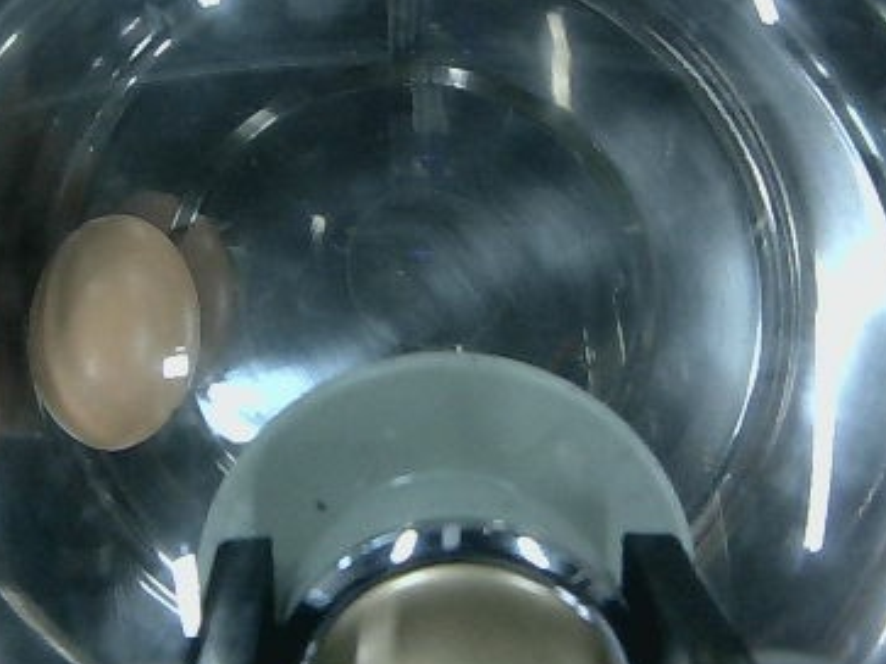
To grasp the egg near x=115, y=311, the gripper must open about four centimetres.
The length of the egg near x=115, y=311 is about six centimetres.
